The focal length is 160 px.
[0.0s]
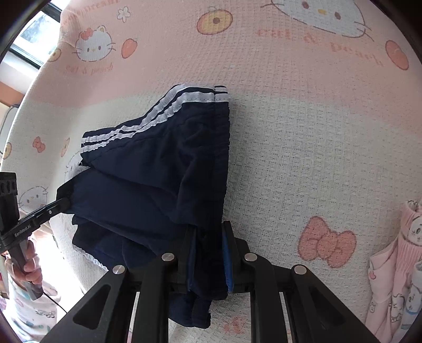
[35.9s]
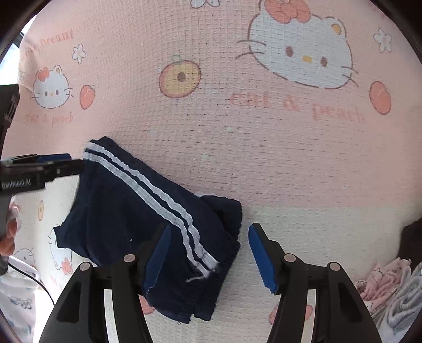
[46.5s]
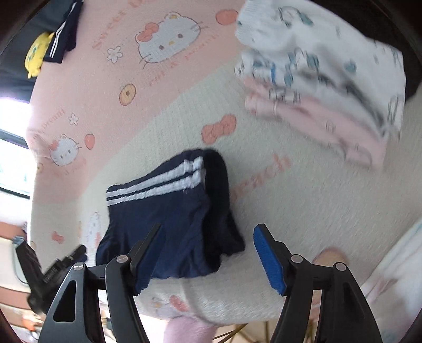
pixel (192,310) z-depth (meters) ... 0.160
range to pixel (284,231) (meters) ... 0.136
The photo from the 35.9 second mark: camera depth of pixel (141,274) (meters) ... 0.058
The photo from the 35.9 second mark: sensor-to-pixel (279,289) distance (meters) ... 0.054
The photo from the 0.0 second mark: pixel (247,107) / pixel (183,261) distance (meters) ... 0.132
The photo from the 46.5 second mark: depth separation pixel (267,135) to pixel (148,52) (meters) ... 0.120
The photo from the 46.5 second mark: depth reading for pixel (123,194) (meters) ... 0.239
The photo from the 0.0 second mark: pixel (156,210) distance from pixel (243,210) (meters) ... 0.069
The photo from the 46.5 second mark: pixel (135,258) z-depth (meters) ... 0.068
